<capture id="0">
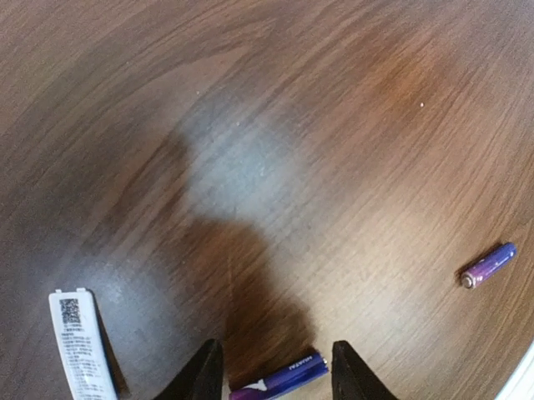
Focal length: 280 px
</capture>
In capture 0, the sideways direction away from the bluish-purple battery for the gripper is left.
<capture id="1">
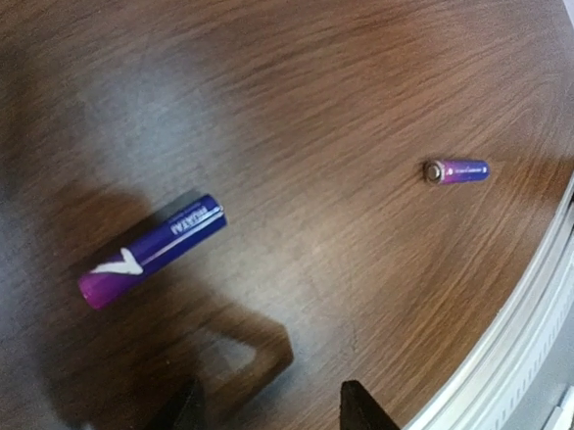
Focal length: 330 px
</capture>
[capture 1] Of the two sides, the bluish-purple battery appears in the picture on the left.
